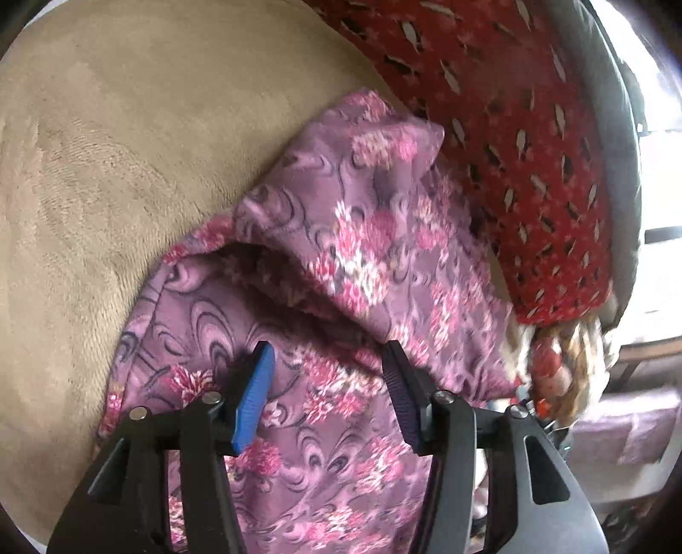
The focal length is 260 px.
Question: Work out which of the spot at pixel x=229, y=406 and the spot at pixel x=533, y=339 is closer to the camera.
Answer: spot at pixel x=229, y=406

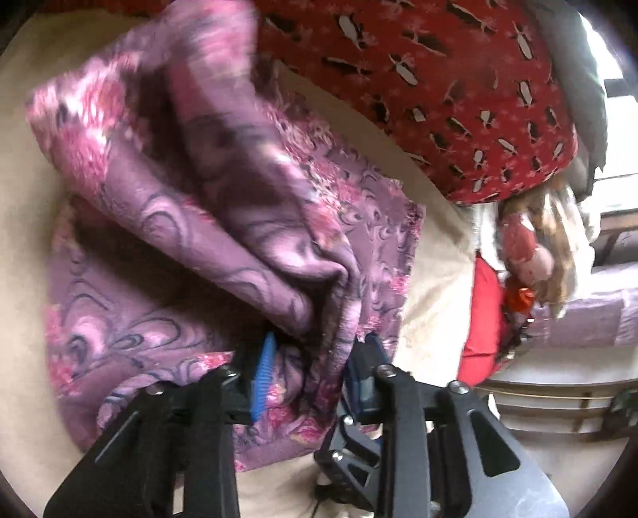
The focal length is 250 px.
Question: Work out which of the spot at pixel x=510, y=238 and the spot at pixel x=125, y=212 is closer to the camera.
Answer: spot at pixel x=125, y=212

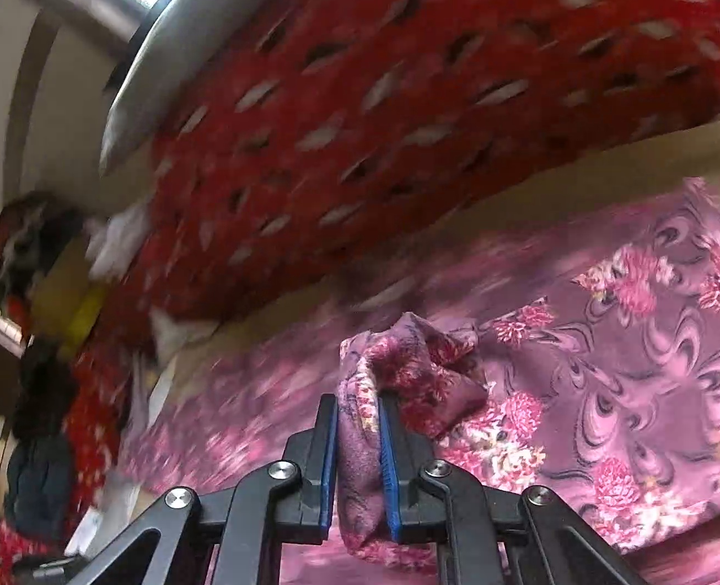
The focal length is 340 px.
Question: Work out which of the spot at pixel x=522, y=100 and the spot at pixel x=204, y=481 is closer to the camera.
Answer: spot at pixel x=522, y=100

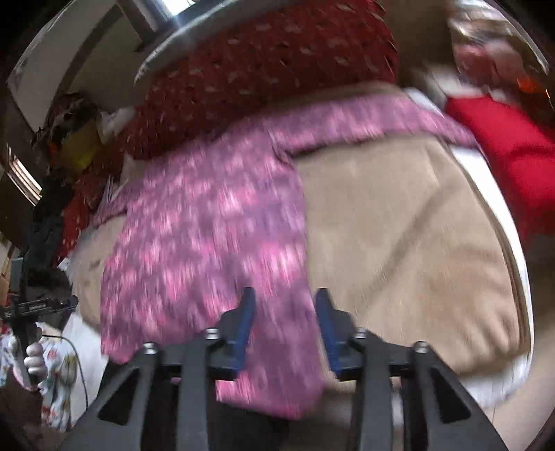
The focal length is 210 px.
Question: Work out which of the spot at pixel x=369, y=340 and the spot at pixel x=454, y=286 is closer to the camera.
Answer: spot at pixel x=369, y=340

